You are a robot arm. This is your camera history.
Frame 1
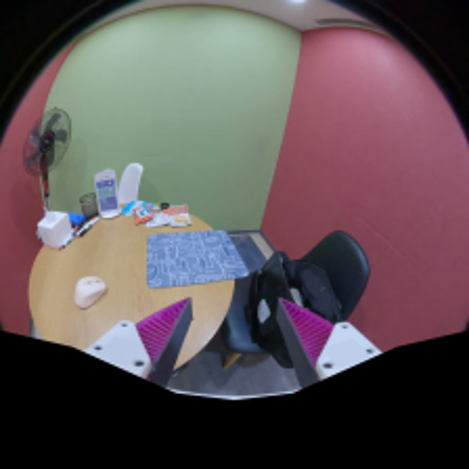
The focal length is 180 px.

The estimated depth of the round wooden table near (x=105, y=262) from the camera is 464 mm.
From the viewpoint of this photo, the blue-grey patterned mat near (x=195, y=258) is 563 mm away.
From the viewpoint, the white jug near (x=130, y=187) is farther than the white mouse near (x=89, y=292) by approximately 721 mm.
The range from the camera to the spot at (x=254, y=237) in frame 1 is 2082 mm.
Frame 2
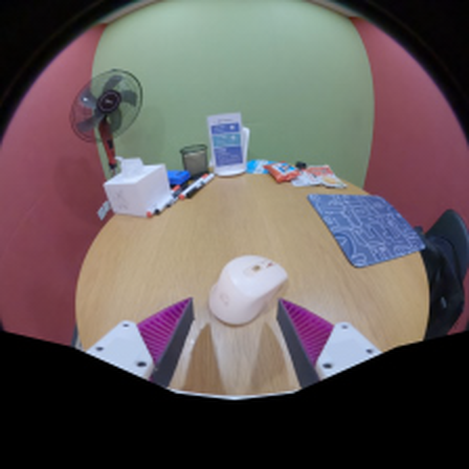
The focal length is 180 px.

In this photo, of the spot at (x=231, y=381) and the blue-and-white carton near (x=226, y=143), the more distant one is the blue-and-white carton near (x=226, y=143).
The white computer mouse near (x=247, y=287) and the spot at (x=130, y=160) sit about 387 mm from each other.
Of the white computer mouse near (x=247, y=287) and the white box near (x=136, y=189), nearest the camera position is the white computer mouse.
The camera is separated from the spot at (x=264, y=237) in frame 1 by 2054 mm.
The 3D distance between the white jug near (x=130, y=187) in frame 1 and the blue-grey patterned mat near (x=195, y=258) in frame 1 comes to 838 mm.
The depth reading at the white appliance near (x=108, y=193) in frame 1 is 613 mm.
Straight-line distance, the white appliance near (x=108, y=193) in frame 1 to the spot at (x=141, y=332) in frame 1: 740 mm.
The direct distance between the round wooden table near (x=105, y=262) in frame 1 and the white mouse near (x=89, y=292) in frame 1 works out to 154 mm.
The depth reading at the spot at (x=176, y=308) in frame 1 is 127 mm.
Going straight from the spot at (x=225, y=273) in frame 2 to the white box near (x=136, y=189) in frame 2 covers 291 mm.
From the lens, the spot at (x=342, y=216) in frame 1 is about 1104 mm away.
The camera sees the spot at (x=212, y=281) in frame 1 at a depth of 501 mm.
